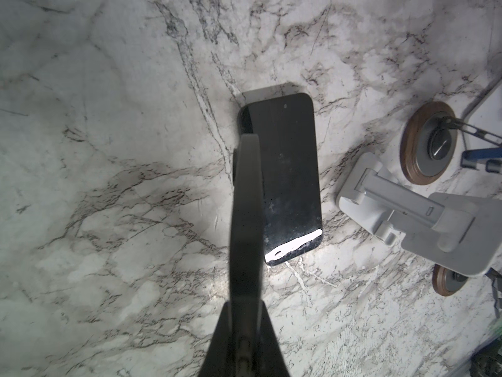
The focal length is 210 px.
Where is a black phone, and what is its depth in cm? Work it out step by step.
Location: (280, 119)
Edge pixels: (273, 98), (301, 253)
Apparent size = √((301 - 273)² + (253 - 98)²) = 158 px
Real size ≈ 14.4 cm
Depth = focal length × real size / apparent size = 210 × 14.4 / 158 = 19.1 cm
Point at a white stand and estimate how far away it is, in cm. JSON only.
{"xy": [455, 228], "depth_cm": 17.8}
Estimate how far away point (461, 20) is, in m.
0.24
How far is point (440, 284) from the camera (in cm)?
32.6
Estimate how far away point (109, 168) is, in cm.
15.5
